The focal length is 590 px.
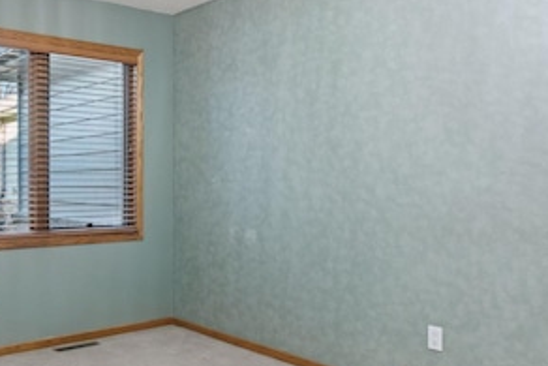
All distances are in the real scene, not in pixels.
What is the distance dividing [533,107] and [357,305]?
1.34m

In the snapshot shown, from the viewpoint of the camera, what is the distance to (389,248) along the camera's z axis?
3.32 metres

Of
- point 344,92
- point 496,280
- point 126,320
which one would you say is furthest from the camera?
point 126,320

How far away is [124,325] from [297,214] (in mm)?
1605

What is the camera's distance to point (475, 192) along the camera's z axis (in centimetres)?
302

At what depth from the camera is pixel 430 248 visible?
10.4 ft

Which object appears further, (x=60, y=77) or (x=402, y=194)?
(x=60, y=77)

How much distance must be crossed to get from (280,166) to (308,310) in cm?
92

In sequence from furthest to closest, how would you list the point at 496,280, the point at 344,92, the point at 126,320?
1. the point at 126,320
2. the point at 344,92
3. the point at 496,280

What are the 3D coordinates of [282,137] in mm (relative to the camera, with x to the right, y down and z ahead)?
(32, -288, 3860)

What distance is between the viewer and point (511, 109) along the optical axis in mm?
2917

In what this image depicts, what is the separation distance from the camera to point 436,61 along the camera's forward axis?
316 centimetres

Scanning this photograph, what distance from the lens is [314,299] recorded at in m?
3.66

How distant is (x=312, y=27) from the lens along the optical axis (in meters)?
3.69

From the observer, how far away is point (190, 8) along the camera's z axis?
176 inches

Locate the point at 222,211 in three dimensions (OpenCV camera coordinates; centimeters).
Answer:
(-39, 20, 424)

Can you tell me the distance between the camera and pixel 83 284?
4.02 m

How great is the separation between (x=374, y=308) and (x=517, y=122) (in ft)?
3.90

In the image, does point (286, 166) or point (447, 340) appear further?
point (286, 166)

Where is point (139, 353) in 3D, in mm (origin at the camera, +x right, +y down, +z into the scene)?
(-889, 1131, 3759)

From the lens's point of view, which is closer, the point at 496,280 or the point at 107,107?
the point at 496,280

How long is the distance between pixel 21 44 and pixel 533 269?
3.17 m

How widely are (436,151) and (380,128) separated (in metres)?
0.34
